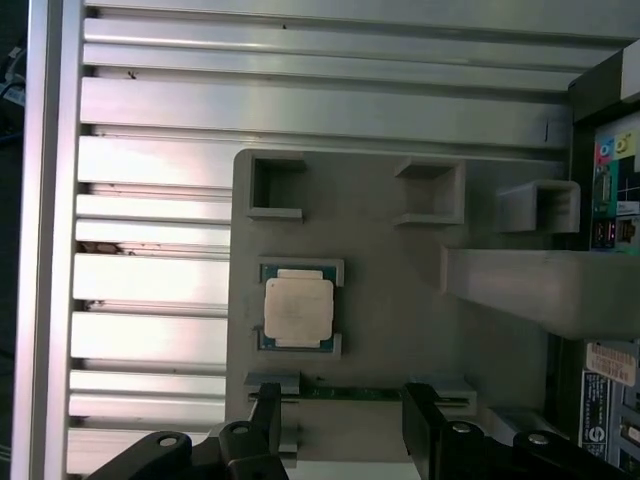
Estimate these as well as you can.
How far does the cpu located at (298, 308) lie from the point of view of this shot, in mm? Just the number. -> 249
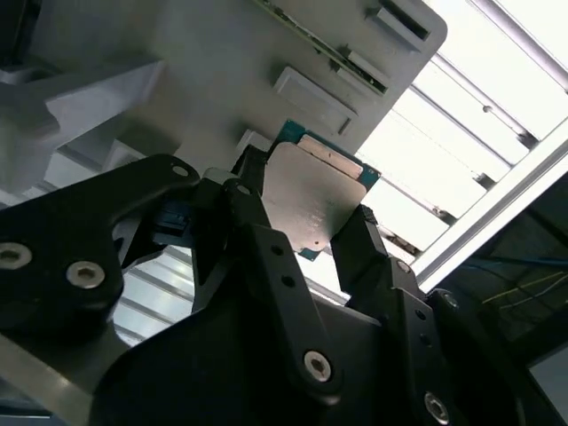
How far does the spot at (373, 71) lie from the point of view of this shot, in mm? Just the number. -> 206
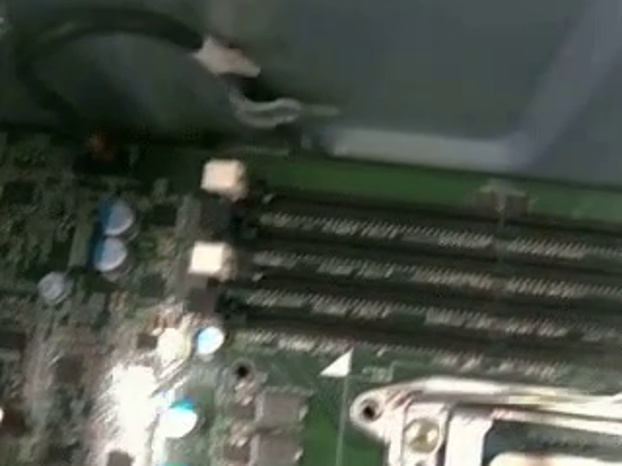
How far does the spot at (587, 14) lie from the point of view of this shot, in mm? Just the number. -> 134
